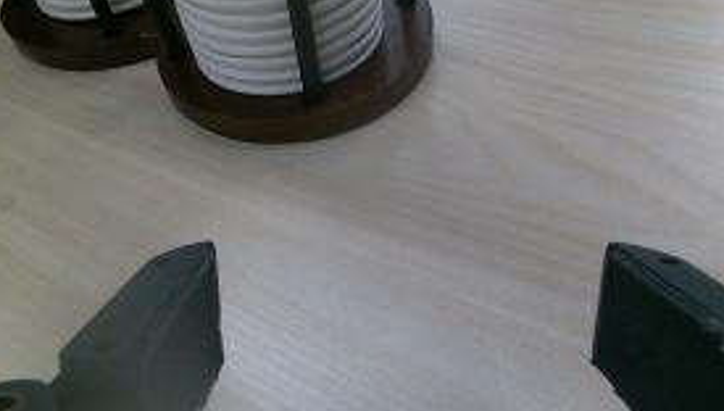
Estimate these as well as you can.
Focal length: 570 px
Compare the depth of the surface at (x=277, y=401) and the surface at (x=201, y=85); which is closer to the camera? The surface at (x=277, y=401)
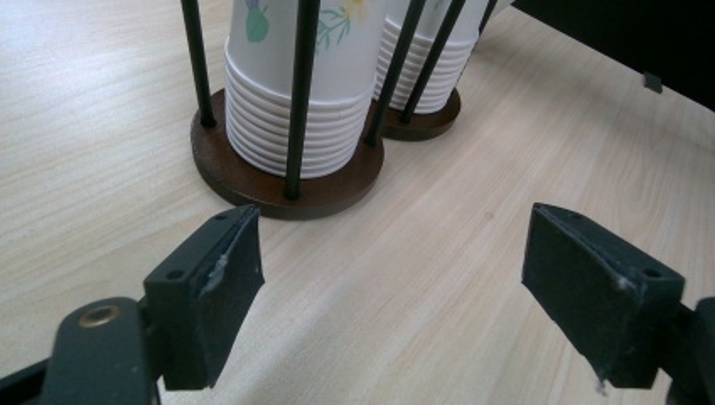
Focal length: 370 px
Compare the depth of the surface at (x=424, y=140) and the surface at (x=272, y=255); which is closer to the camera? The surface at (x=272, y=255)
